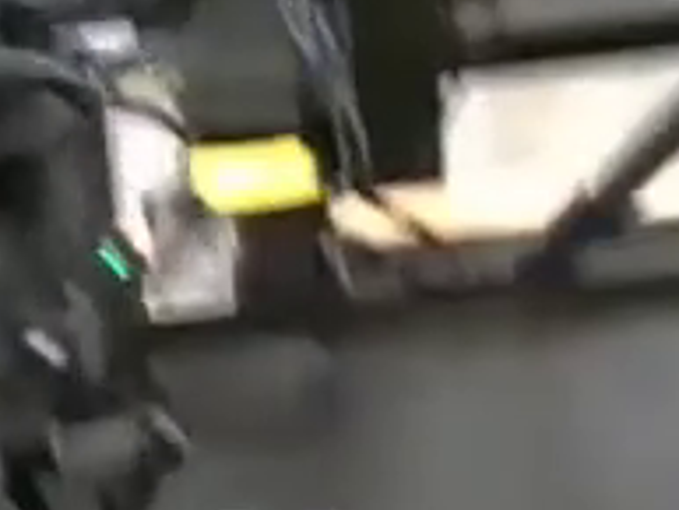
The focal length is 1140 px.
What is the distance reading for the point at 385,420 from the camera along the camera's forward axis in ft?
1.860

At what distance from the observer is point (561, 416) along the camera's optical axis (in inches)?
22.13

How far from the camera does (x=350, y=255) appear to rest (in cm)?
69.1

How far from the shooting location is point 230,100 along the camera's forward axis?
551 mm

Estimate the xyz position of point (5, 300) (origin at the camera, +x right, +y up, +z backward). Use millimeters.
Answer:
(-97, -13, -321)

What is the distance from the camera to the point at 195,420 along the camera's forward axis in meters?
0.576

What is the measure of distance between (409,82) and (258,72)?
46.5 cm

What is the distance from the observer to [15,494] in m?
0.352

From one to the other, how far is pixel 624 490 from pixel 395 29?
0.560 m

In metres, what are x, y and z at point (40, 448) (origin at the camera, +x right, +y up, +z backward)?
(-0.093, -0.060, -0.341)

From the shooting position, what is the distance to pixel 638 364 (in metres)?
0.602

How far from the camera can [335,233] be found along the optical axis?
0.701 meters

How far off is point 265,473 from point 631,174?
263mm

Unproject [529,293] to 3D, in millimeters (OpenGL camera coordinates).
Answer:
(104, -23, -666)

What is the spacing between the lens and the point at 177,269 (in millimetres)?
693
